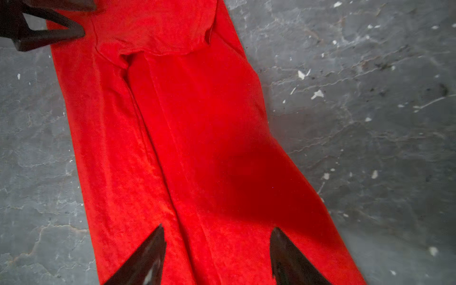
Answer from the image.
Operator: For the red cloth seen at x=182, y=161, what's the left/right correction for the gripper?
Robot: From here, 3.8cm to the left.
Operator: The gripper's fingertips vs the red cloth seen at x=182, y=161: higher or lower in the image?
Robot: The gripper's fingertips are lower in the image.
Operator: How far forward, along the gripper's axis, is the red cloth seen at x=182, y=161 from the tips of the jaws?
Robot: The red cloth seen at x=182, y=161: 8.8cm.
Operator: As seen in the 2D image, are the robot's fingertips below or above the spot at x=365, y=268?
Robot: In the 2D image, the robot's fingertips are above the spot at x=365, y=268.
